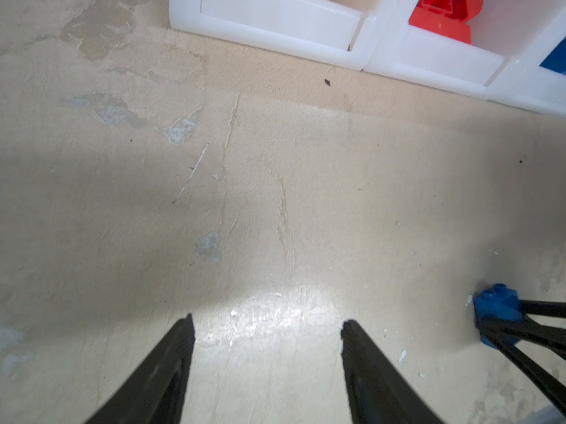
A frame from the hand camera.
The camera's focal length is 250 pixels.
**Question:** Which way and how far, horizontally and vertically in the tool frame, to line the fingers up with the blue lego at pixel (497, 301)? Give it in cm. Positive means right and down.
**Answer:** 18.4, 7.8

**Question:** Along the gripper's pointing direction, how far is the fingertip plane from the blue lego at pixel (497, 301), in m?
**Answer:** 0.083

